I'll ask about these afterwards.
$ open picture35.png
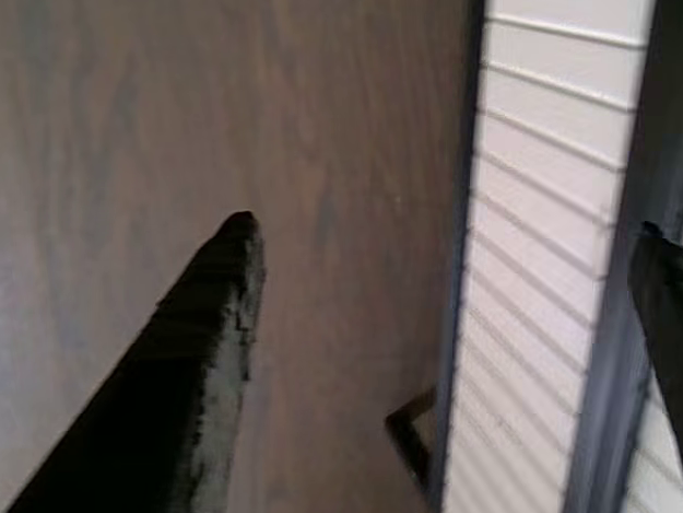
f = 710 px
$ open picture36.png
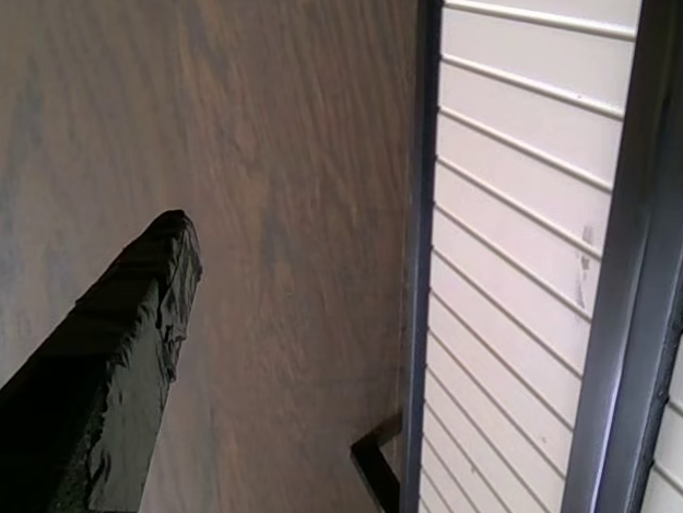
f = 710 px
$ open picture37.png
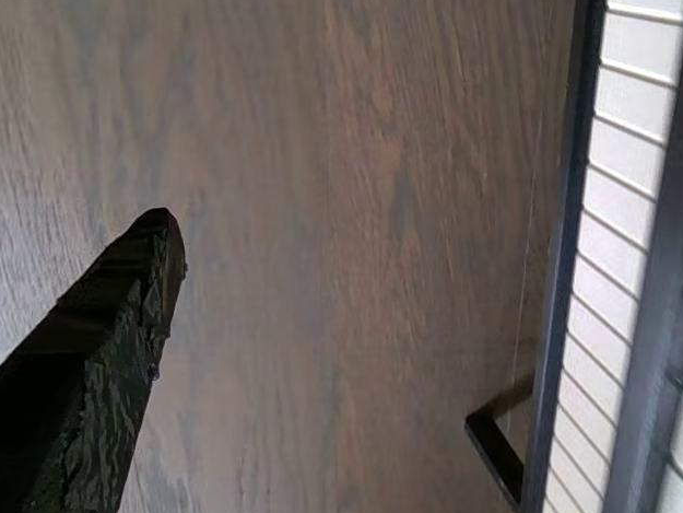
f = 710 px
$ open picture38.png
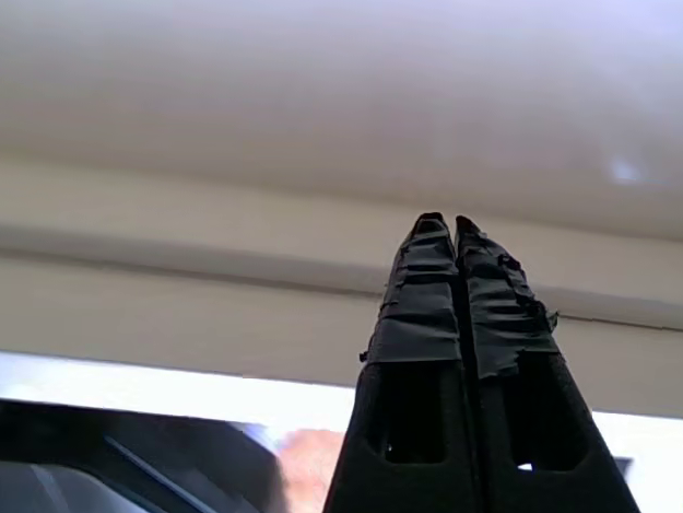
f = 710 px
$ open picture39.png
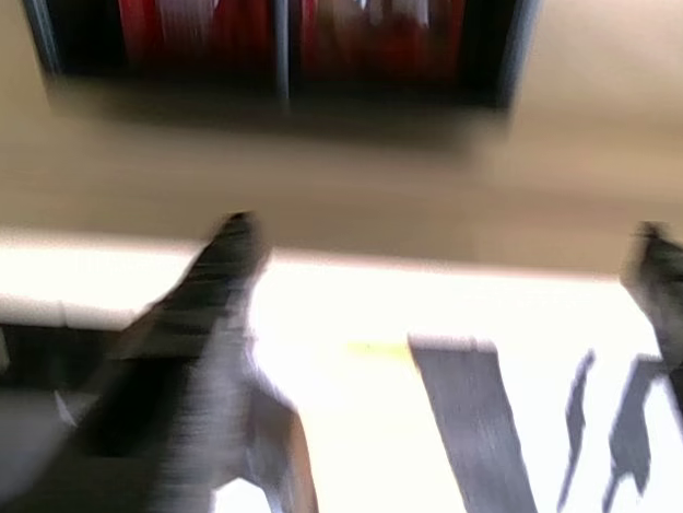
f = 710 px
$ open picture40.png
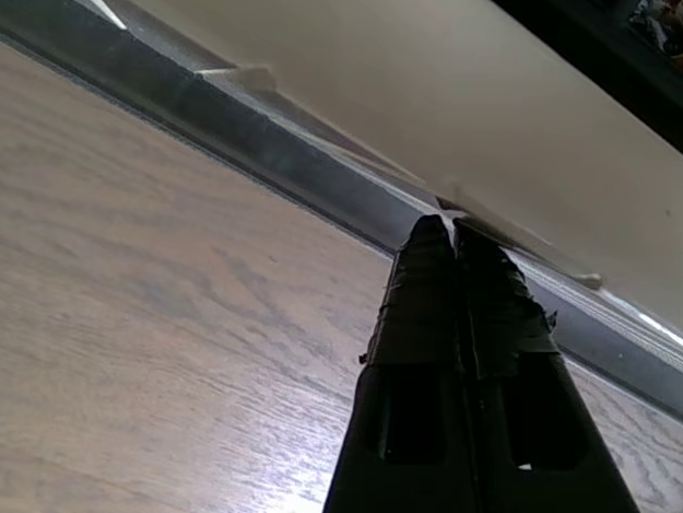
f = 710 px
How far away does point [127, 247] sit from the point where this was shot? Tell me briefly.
Maybe 19.0 inches.
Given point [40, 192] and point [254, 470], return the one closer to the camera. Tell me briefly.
Point [40, 192], it seems.
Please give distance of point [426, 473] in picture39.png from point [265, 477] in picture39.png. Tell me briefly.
12.6 inches
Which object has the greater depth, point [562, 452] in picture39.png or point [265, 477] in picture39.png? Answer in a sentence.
I think point [562, 452] in picture39.png.
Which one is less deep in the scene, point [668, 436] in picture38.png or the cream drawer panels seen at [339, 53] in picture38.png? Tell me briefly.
Point [668, 436] in picture38.png.
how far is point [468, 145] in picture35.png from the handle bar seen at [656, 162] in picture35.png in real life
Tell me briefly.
About 6.3 inches apart.
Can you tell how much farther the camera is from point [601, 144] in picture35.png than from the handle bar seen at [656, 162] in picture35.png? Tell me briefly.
Roughly 1.7 inches.
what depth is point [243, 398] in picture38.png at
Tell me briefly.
Close to 8.5 inches.
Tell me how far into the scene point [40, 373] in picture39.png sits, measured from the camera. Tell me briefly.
Roughly 19.1 inches.
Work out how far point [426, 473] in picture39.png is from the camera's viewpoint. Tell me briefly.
31.4 inches or so.
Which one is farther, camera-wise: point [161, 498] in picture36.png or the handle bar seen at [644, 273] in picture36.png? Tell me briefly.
Probably point [161, 498] in picture36.png.
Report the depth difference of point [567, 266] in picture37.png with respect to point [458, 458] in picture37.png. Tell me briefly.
About -7.2 inches.
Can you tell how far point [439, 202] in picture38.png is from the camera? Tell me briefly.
11.8 inches or so.
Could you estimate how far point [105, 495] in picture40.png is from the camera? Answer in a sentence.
The camera is 20.5 inches from point [105, 495] in picture40.png.
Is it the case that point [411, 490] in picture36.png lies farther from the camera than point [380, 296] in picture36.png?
no
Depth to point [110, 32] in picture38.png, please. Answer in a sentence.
The camera is 10.8 inches from point [110, 32] in picture38.png.
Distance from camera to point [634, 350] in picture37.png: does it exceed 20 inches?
no
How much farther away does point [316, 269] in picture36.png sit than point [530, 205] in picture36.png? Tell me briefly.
Roughly 8.0 inches farther from the camera.
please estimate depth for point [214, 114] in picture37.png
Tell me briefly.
Looks like 14.9 inches.
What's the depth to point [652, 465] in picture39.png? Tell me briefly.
Roughly 30.7 inches.
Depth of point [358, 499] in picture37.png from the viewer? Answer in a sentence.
That's 19.9 inches.
